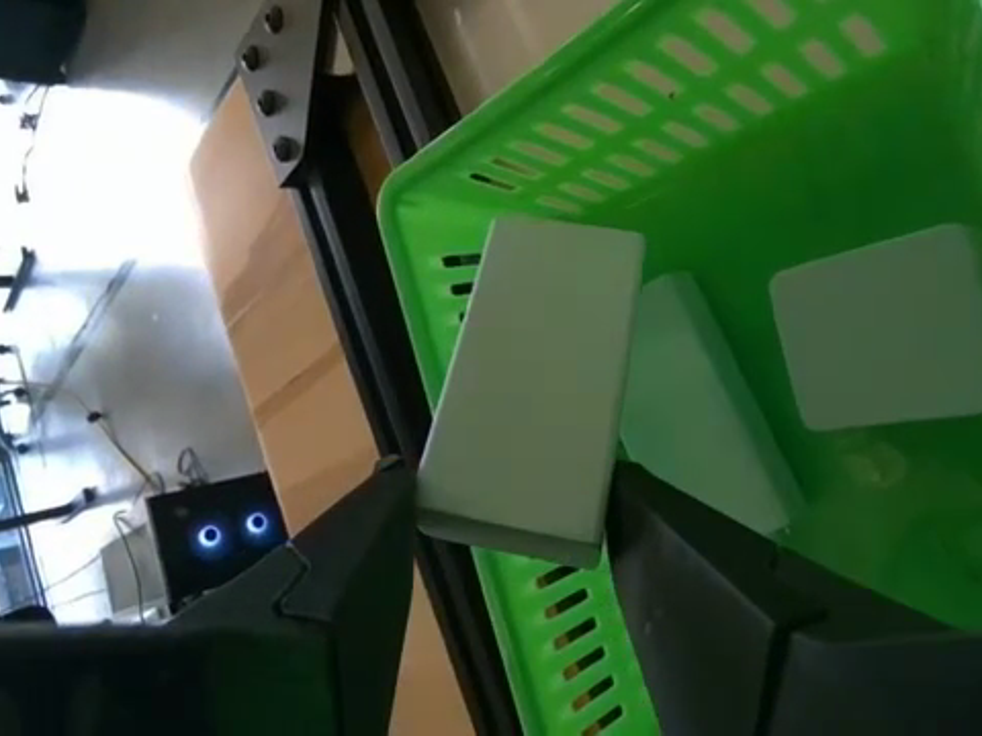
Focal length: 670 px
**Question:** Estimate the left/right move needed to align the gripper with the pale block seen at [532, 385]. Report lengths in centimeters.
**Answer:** 0.3 right

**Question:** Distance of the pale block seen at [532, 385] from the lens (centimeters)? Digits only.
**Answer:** 10.7

